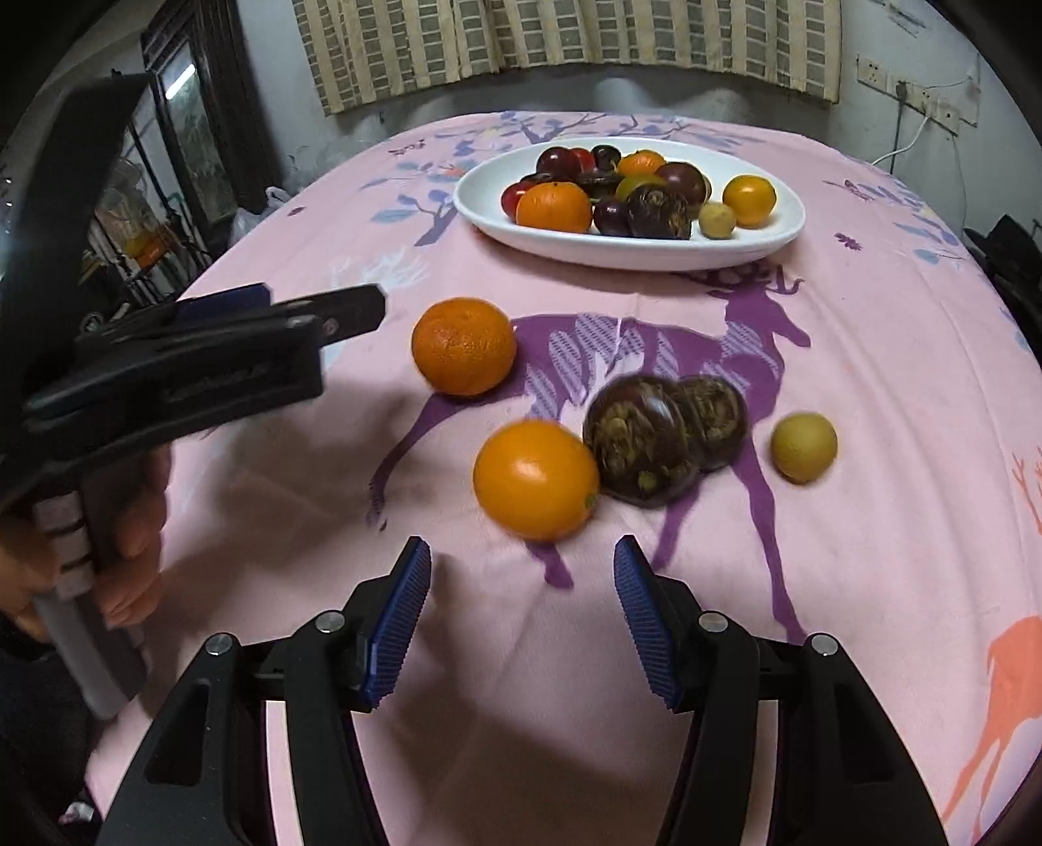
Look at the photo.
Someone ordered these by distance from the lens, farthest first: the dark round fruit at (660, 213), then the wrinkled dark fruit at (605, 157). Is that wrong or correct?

Wrong.

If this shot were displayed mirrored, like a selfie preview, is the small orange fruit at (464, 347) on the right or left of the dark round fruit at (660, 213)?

Right.

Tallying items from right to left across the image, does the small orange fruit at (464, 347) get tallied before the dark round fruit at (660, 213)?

No.

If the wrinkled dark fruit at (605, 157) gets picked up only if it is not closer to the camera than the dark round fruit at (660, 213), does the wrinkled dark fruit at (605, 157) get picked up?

Yes.

